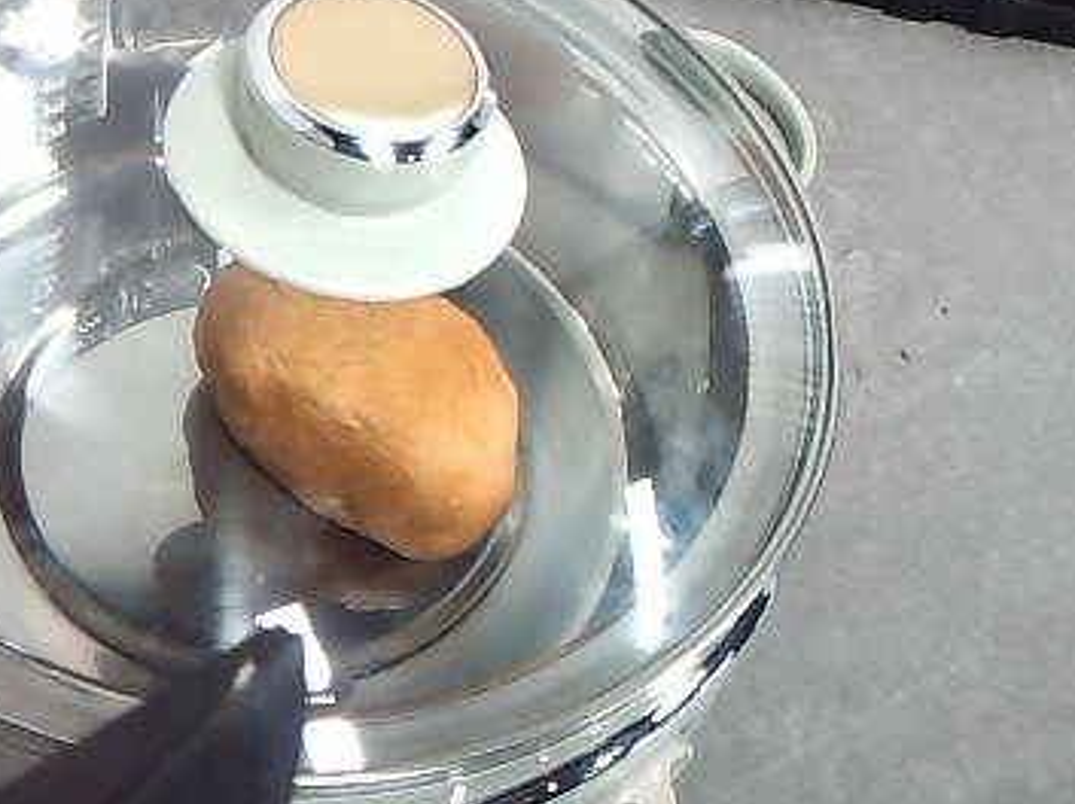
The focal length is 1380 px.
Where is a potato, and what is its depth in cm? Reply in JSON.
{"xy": [379, 409], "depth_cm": 33.1}
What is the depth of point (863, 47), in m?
0.652
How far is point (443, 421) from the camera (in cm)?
33.5
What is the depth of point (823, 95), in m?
0.621
